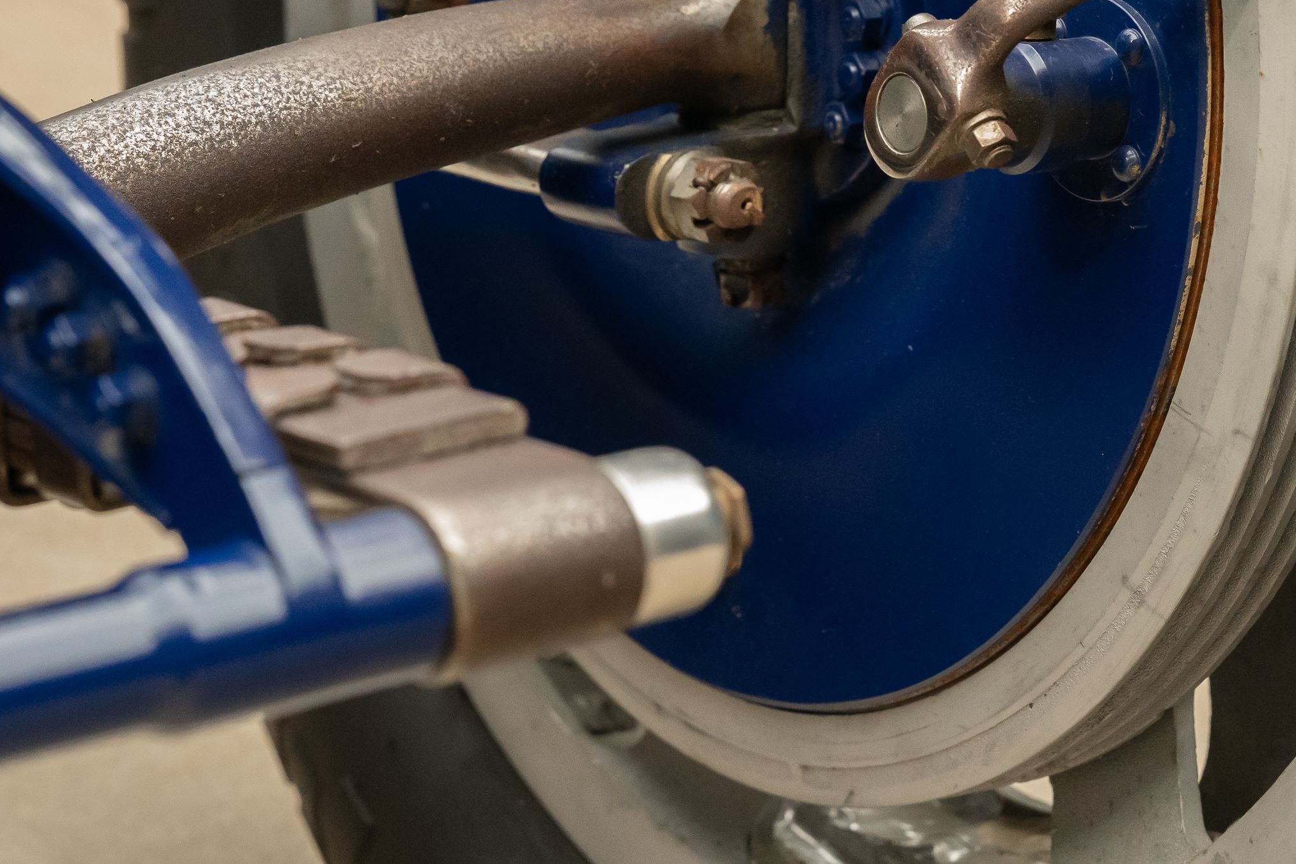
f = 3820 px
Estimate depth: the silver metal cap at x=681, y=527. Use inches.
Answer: 25.6 inches
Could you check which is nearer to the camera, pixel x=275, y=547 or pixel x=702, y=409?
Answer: pixel x=275, y=547
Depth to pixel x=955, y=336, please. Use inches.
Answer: 34.6 inches
